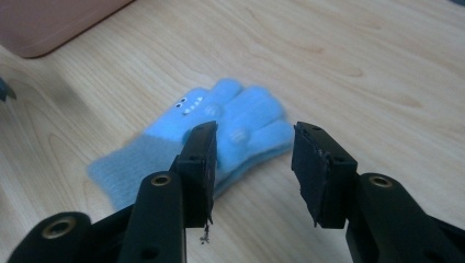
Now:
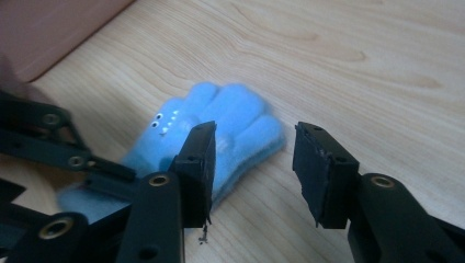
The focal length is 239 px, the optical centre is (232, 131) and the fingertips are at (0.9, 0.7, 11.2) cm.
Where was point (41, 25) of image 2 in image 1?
[60, 2]
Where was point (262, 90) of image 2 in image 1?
[273, 92]
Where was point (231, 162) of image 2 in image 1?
[244, 153]
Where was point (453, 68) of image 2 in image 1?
[432, 92]
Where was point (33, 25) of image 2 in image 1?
[52, 0]
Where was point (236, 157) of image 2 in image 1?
[249, 150]
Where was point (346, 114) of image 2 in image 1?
[343, 121]
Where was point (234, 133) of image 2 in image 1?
[251, 128]
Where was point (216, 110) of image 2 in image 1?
[239, 105]
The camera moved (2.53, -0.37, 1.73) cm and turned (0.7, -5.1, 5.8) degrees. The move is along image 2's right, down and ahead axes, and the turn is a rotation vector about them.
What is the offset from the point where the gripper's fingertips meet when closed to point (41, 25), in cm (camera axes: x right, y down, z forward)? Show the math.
Same point in image 1: (60, 2)
Lens distortion: small
Corrected for the turn = (60, 2) rotated by (-0.7, 5.1, -5.8) degrees = (80, 29)
Shift in x = 80 - 41 = 39 px
Pixels from centre = 80 - 232 = -152 px
Depth = (focal length * move right - pixels from centre * move ahead) / shift = (239 * 2.53 - (-152) * 1.73) / 39 = (604.67 - (-262.96)) / 39 = 867.63 / 39 = 22.2 cm
Right of the camera ~ -17.9 cm
Down from the camera ~ -10.0 cm
Offset = (right, down, depth) - fingertips = (-17.9, -10.0, 22.2) - (0.9, 0.7, 11.2) = (-18.8, -10.7, 11.0) cm
If I closed now, would that point be between the fingertips? no
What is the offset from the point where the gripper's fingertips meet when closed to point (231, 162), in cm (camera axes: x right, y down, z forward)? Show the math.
Same point in image 1: (244, 153)
Lens distortion: small
Corrected for the turn = (244, 153) rotated by (-0.7, 5.1, -5.8) degrees = (268, 154)
Shift in x = 268 - 231 = 37 px
Pixels from centre = 268 - 232 = 36 px
Depth = (focal length * move right - pixels from centre * move ahead) / shift = (239 * 2.53 - 36 * 1.73) / 37 = (604.67 - 62.28) / 37 = 542.39 / 37 = 14.7 cm
Right of the camera = (x - centre x) * depth / focal length = (231 - 232) * 14.7 / 239 = -0.1 cm
Down from the camera = (y - centre y) * depth / focal length = (162 - 131) * 14.7 / 239 = 1.9 cm
Offset = (right, down, depth) - fingertips = (-0.1, 1.9, 14.7) - (0.9, 0.7, 11.2) = (-1.0, 1.2, 3.5) cm
If I closed now, would that point be between the fingertips? no
